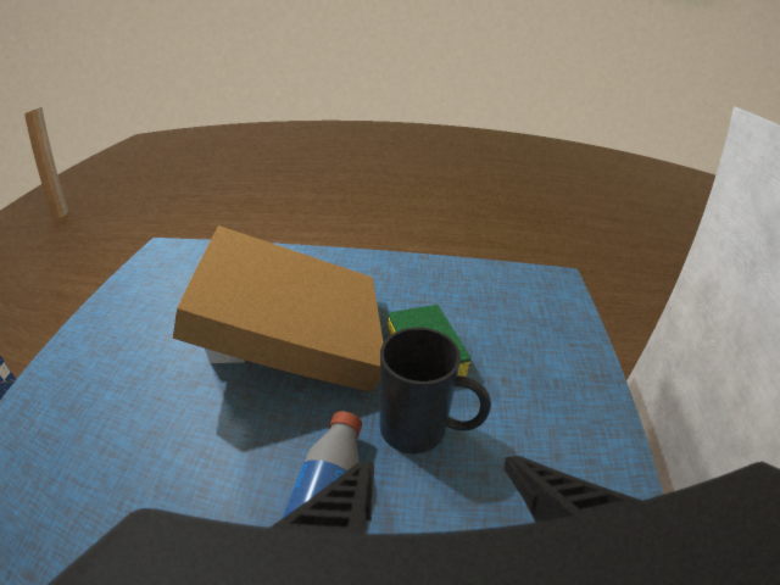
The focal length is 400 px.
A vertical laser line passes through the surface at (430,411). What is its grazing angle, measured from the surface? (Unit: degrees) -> approx. 0 deg
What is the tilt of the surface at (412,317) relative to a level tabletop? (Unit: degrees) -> approx. 0 deg
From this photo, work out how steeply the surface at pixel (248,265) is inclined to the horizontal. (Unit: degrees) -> approx. 25 deg
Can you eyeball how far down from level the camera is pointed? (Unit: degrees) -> approx. 36 deg
